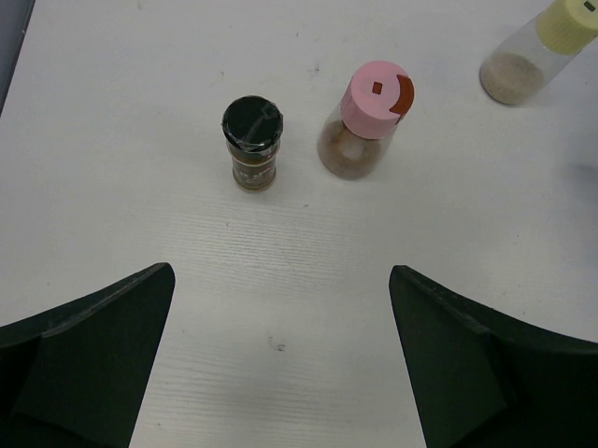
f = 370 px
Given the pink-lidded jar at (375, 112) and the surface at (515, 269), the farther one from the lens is the surface at (515, 269).
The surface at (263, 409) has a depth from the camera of 0.307 metres.
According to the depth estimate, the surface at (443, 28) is 0.392 metres from the camera.
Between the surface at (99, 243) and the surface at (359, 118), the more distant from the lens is the surface at (99, 243).
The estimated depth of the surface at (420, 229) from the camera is 0.348 metres.
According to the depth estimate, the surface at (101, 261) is 0.318 metres from the camera.
